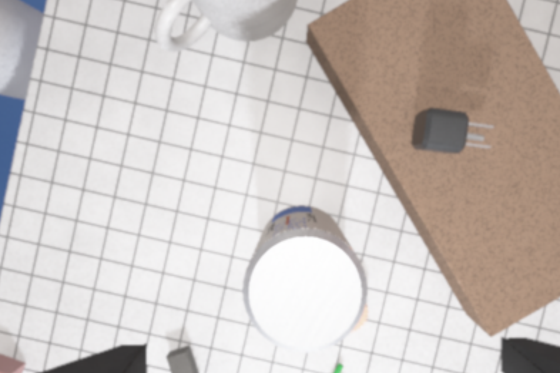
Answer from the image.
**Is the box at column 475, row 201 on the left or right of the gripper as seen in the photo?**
Right.

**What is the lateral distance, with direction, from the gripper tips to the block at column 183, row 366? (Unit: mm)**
Left: 91 mm.

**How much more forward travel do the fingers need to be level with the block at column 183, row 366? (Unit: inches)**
~8.4 in.

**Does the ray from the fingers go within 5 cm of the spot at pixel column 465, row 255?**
No.

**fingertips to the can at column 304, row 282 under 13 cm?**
Yes.

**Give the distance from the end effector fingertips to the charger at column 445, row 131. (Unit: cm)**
~18.2 cm.

